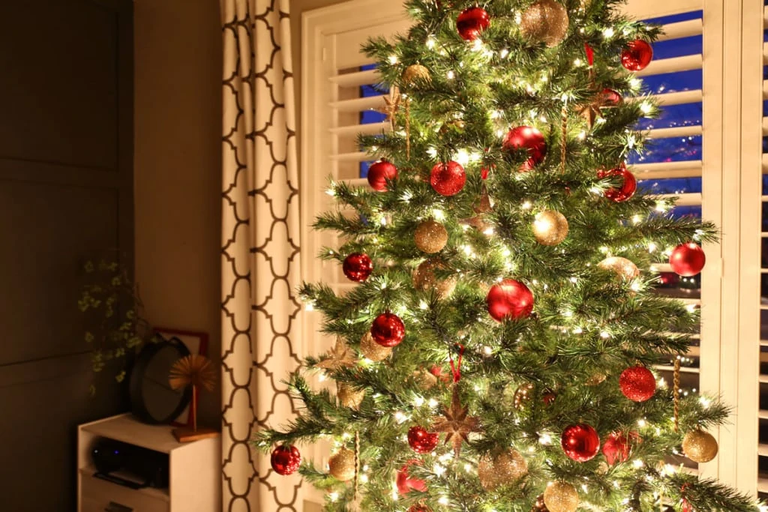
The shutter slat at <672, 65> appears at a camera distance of 212 centimetres.
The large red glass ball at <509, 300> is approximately 9 centimetres in width.
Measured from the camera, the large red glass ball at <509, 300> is 157 centimetres away.
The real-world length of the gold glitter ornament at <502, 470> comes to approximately 10 centimetres.
